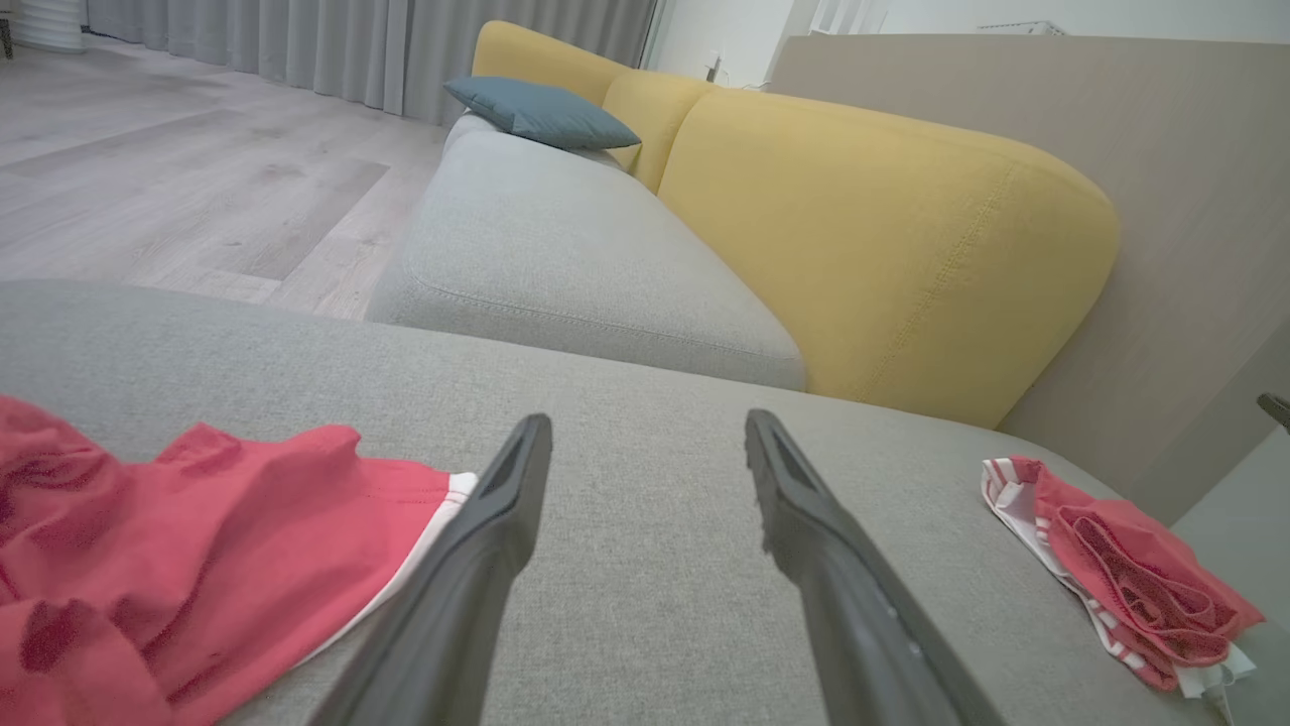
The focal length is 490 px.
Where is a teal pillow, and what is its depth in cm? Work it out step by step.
Location: (535, 112)
Opposite edges: (444, 85), (639, 140)
Size in pixels = sqrt((639 - 444)**2 + (140 - 85)**2) = 203 px
Actual size ~ 65.0 cm
Depth = focal length * actual size / size in pixels = 490 * 65.0 / 203 = 156.9 cm
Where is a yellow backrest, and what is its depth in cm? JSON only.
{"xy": [915, 238], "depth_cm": 61.0}
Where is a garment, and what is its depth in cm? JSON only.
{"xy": [195, 561], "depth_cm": 13.9}
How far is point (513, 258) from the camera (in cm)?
57.5
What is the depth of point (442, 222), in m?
0.631
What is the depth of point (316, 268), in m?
1.115
